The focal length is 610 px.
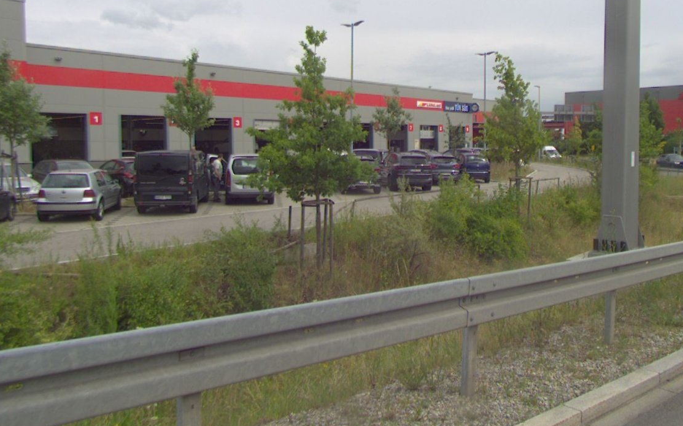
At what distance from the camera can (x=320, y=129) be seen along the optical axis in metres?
14.0

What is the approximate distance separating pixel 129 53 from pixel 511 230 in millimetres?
27162

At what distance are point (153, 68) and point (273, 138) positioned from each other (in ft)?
86.8

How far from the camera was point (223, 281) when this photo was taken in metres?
13.4

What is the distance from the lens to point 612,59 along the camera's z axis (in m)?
8.38

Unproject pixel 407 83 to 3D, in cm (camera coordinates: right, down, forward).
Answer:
(616, -1162, 5601)

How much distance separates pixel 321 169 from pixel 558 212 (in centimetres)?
1120

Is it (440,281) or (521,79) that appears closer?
(440,281)

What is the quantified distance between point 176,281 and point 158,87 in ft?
97.3

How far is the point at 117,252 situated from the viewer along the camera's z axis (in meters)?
12.8

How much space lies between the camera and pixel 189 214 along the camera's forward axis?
63.7 ft

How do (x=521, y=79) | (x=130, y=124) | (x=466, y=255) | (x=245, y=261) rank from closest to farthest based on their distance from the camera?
(x=245, y=261) → (x=466, y=255) → (x=521, y=79) → (x=130, y=124)

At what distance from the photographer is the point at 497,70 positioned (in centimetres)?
2209

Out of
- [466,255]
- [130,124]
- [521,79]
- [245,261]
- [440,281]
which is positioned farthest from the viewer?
[130,124]

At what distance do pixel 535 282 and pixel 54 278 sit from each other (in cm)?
1233

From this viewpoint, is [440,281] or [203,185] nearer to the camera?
[440,281]

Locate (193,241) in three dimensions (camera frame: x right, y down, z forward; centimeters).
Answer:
(-335, 60, 1408)

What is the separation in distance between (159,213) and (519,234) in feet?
37.2

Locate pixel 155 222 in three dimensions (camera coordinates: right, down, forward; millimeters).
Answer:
(-5285, 247, 17714)

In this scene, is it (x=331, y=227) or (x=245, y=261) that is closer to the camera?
(x=245, y=261)

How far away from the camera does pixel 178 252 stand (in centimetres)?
1354

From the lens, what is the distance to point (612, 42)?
836cm

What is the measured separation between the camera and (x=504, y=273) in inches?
695
